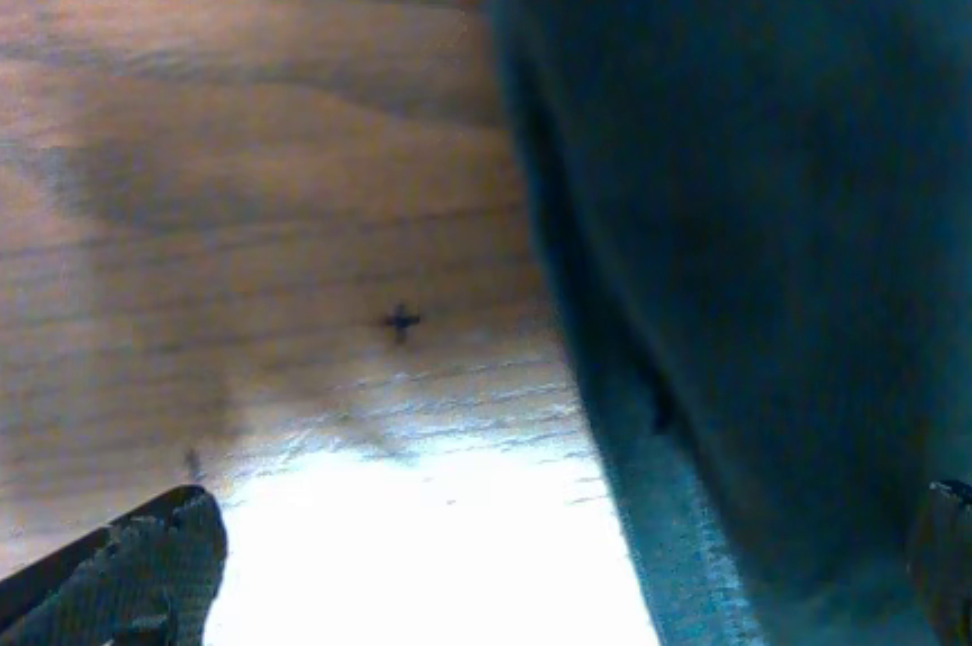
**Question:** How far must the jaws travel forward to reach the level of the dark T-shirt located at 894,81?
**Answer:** 49 mm

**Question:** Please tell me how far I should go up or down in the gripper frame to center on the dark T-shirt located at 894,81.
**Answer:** up: 47 mm

